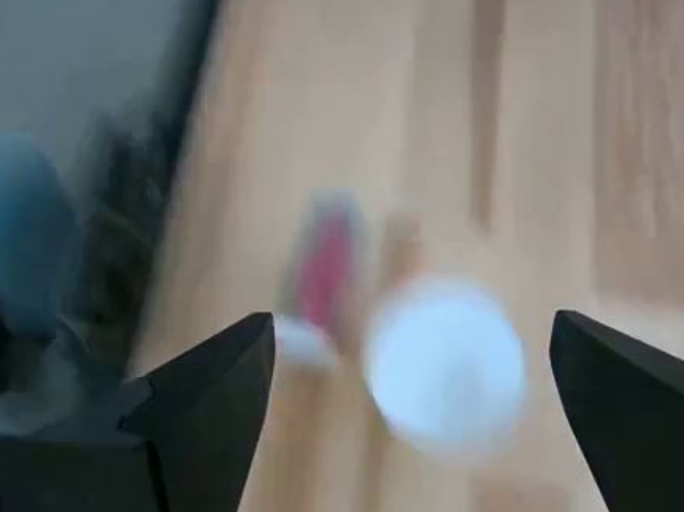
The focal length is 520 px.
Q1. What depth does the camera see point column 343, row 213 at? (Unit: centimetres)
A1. 24.9

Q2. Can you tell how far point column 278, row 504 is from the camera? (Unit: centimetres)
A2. 21.2

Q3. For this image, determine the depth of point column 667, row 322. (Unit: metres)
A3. 0.213

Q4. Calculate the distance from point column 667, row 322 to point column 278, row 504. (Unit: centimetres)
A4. 17.9

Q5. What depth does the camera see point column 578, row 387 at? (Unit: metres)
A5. 0.093

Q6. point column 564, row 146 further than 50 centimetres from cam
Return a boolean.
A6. False

